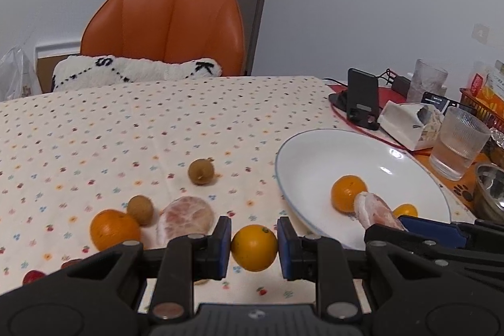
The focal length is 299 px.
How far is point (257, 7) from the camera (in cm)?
172.6
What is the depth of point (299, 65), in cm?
150.4
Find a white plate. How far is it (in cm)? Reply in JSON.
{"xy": [310, 150], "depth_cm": 35.5}
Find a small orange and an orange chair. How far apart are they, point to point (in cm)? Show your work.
Small orange: pixel (255, 248), depth ≈ 13.3 cm
Orange chair: pixel (167, 26), depth ≈ 78.1 cm
Offset in the image plane ≈ 48.5 cm
Depth offset = 78.1 − 13.3 = 64.8 cm
Straight-line distance = √(offset in the image plane² + depth offset²) = √(48.5² + 64.8²) = 80.9 cm
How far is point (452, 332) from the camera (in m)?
0.04
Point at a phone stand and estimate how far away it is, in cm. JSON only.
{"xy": [362, 98], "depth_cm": 51.1}
